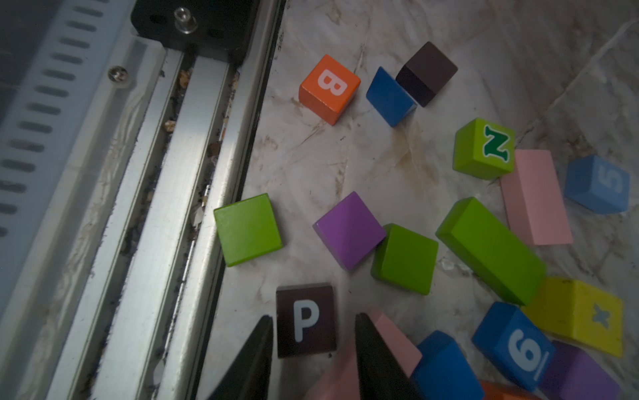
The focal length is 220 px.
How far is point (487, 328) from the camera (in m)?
0.133
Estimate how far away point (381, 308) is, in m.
0.133
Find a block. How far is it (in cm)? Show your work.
Position in the image: (471, 231)
Edge pixels: (475, 271), (511, 232)
Apparent span = √((511 − 475)² + (271 − 232)²) = 53 px
Actual span ≈ 3.1 cm
Distance = focal length × actual span / apparent span = 220 × 3.1 / 53 = 12.9 cm
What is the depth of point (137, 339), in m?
0.114
